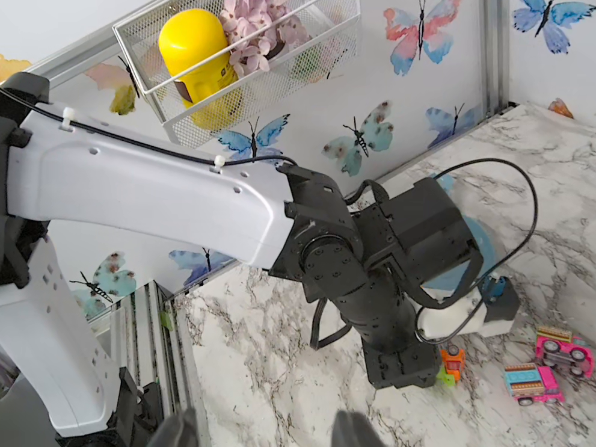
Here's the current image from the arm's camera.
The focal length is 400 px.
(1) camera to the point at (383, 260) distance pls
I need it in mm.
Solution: 309 millimetres
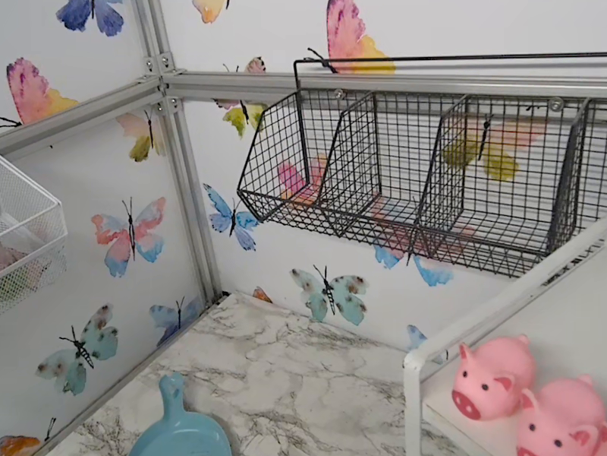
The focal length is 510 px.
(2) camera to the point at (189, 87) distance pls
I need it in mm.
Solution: 792 millimetres
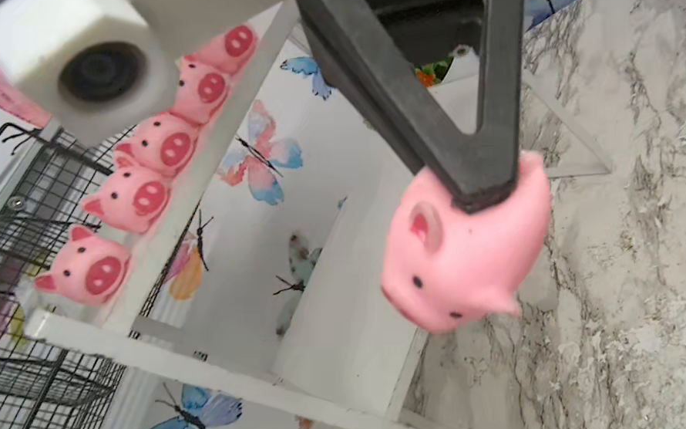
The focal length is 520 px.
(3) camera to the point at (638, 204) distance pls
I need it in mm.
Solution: 437 millimetres
